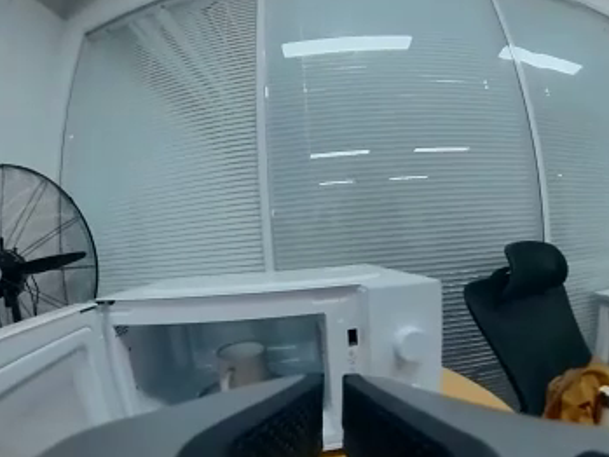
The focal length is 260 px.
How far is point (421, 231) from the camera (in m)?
0.91
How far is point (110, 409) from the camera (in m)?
0.24
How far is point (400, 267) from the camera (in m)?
0.91
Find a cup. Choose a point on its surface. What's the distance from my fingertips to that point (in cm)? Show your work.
Where the fingertips would meet: at (346, 371), depth ≈ 11.0 cm
Cup: at (241, 361), depth ≈ 37.3 cm
Ahead = object depth − fingertip depth = 37.3 − 11.0 = 26.3 cm
Right of the fingertips ≈ -13.9 cm
Down from the fingertips ≈ 11.7 cm
Straight-line distance = √(ahead² + right² + down²) = √(26.3² + (-13.9)² + 11.7²) = 32.0 cm
